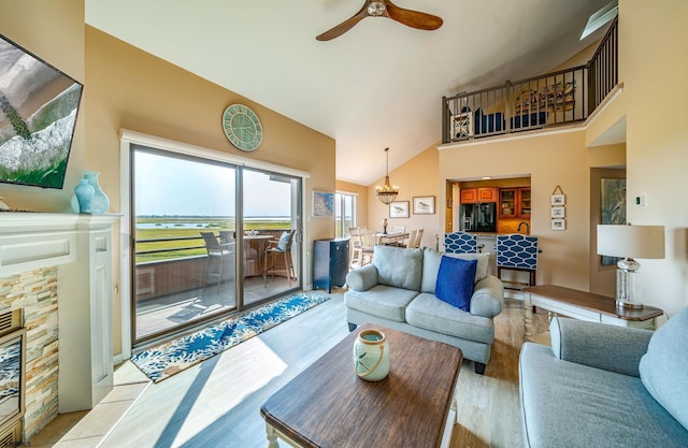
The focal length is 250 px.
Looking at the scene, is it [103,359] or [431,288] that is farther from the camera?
[431,288]

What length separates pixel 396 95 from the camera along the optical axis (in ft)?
14.3

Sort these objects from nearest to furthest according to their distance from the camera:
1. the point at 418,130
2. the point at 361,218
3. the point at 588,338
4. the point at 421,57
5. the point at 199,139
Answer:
the point at 588,338 → the point at 199,139 → the point at 421,57 → the point at 418,130 → the point at 361,218

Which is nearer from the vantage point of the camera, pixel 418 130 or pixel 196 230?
pixel 196 230

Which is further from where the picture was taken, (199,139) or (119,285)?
(199,139)

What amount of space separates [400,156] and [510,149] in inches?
125

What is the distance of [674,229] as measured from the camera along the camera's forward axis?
1.84 metres

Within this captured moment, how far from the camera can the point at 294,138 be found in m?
4.16

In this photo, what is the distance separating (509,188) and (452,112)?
248cm

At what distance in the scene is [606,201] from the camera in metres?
3.84

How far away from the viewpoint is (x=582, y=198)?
3.76 meters

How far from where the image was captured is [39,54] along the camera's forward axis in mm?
1522

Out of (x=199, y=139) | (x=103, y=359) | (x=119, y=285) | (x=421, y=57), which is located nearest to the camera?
(x=103, y=359)

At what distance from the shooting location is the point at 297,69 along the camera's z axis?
3189 mm

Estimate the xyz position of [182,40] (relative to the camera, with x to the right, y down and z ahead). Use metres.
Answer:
(-1.55, -1.76, 2.44)

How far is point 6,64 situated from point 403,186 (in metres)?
7.34

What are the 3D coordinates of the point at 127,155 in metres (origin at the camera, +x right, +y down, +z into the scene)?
(-2.00, -0.63, 2.35)

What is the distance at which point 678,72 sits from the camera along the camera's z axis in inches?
70.0

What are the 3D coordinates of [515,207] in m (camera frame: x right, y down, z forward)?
(4.31, -0.41, 6.39)

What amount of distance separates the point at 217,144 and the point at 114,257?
1.58 m

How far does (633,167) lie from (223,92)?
14.5ft

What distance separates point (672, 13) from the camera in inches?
73.2

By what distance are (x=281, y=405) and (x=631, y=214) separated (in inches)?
136
